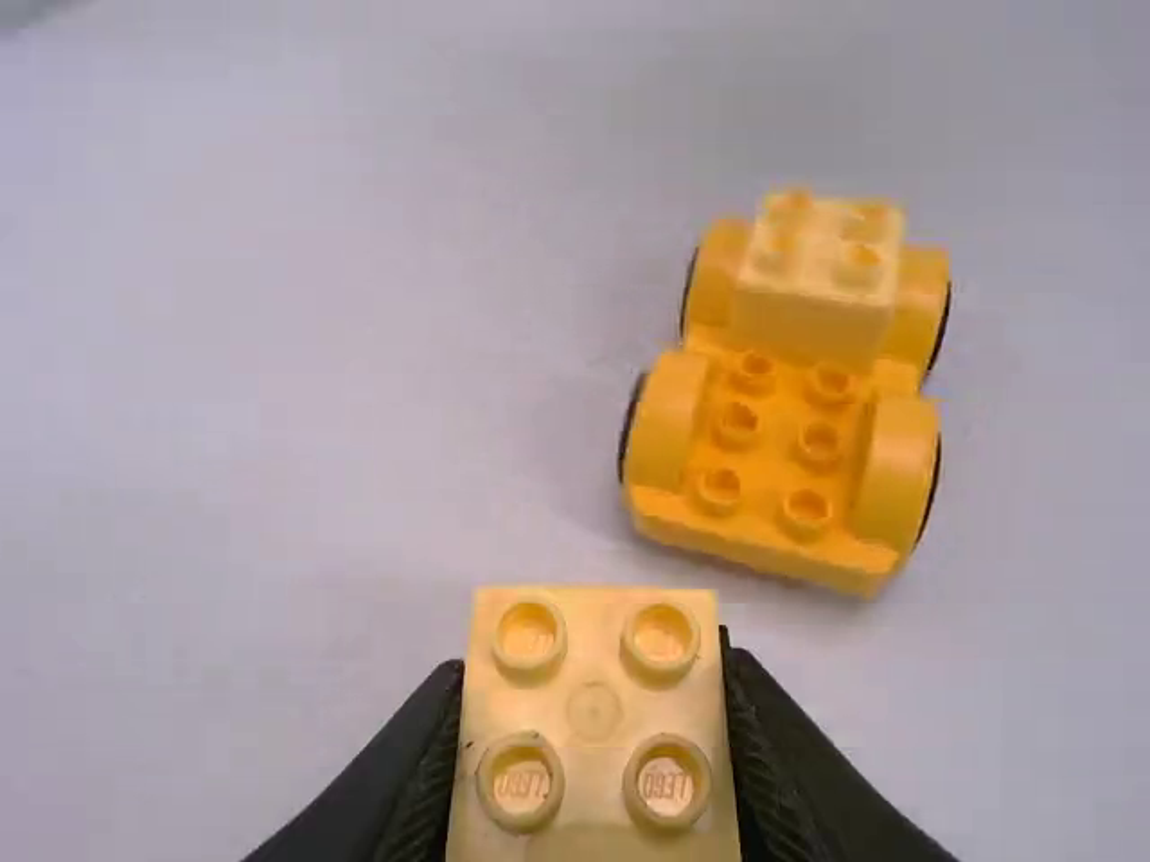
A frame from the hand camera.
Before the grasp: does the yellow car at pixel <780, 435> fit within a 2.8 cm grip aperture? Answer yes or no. No.
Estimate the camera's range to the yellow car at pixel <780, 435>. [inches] It's roughly 5.7 in from the lens.
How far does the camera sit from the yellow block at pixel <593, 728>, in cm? 8.1 cm.
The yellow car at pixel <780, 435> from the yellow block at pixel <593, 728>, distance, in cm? It's about 8.1 cm.
